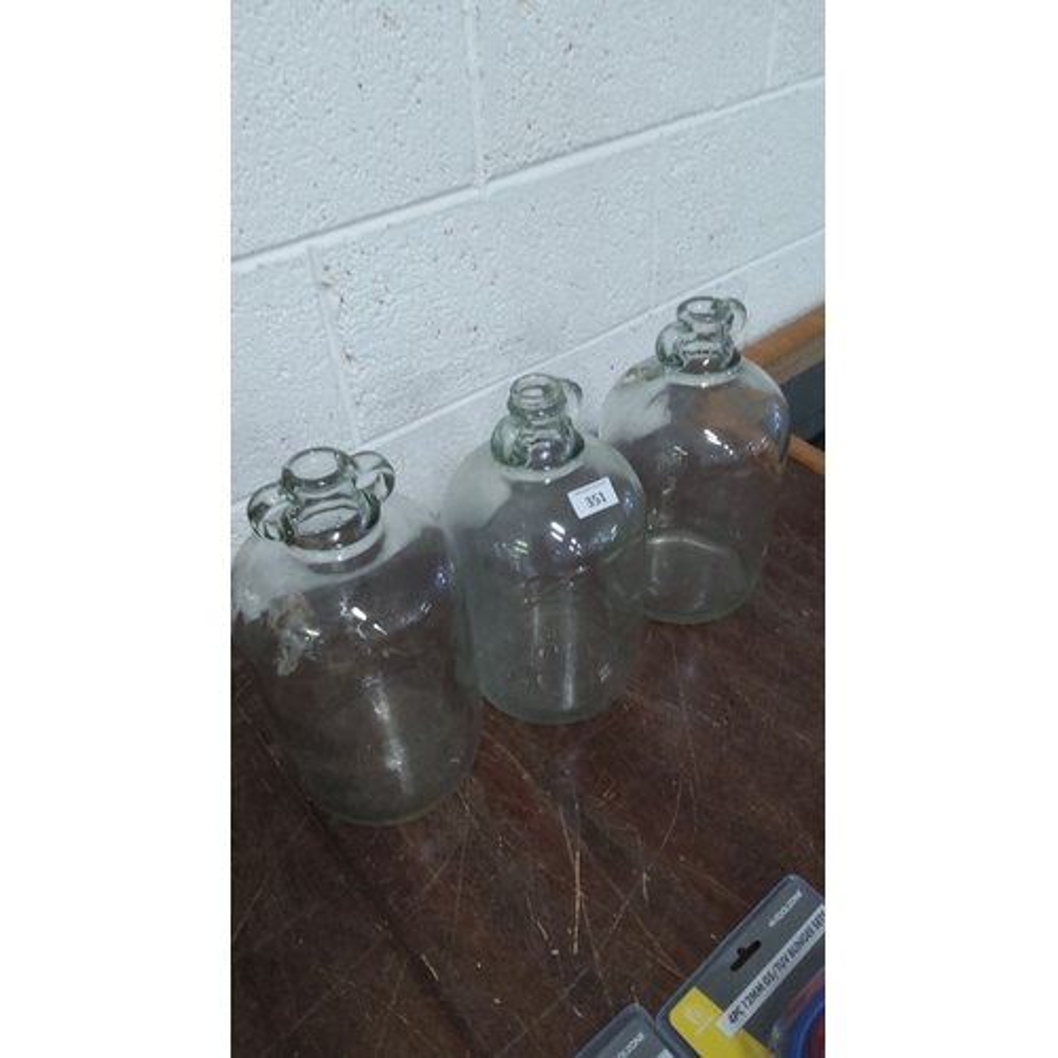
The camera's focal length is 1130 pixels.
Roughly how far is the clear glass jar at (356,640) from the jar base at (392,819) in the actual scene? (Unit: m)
about 0.136 m
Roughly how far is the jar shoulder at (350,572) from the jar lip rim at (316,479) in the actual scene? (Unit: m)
about 0.086 m
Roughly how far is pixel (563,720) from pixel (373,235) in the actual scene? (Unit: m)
about 0.396 m
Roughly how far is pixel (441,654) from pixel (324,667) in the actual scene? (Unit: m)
about 0.087 m
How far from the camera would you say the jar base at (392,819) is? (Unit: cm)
about 82.3 cm
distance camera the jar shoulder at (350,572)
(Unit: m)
about 0.783 m
